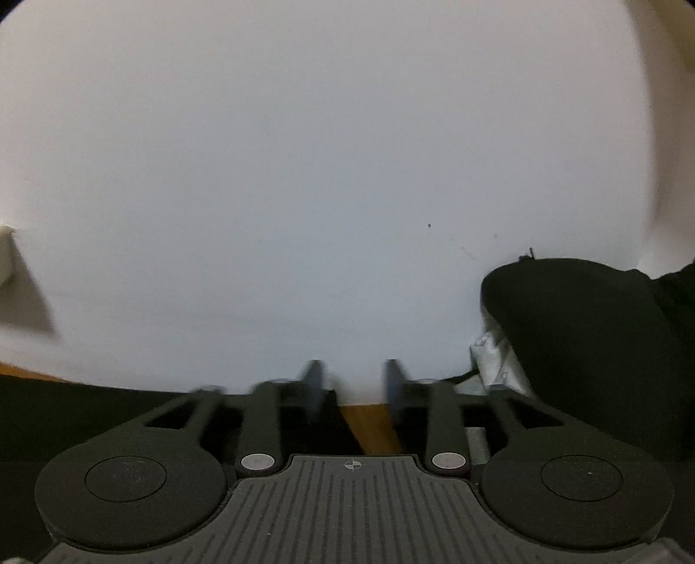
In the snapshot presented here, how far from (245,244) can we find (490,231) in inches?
5.82

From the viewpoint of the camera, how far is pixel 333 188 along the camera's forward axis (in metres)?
0.160

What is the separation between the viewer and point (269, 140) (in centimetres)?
14.0

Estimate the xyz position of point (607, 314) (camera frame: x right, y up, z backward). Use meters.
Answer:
(0.154, -0.018, -0.150)

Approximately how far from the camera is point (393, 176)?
164 mm

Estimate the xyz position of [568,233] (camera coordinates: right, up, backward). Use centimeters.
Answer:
(17.4, 4.1, -21.5)

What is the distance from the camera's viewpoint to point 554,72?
0.502 feet

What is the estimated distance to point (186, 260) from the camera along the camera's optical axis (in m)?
0.154

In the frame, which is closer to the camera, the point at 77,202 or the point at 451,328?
the point at 77,202

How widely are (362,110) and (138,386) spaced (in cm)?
21.6

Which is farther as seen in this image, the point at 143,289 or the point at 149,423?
the point at 143,289

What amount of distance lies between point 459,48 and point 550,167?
10.5 centimetres

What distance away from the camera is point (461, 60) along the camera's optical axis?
141 mm

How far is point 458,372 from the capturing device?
0.247 meters

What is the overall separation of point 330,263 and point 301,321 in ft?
0.128

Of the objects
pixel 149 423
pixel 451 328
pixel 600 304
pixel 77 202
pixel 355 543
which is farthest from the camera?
pixel 451 328

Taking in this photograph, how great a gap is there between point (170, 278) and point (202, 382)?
7.5 cm

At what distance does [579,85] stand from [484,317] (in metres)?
0.196

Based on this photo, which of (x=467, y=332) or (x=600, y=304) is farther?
(x=467, y=332)

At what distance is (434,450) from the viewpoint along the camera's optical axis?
0.199 feet

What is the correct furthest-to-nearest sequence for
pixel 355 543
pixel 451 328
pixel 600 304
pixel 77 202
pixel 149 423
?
pixel 451 328, pixel 600 304, pixel 77 202, pixel 149 423, pixel 355 543

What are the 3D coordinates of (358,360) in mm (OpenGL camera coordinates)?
(5, -50, -213)

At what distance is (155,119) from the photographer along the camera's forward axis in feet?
0.389
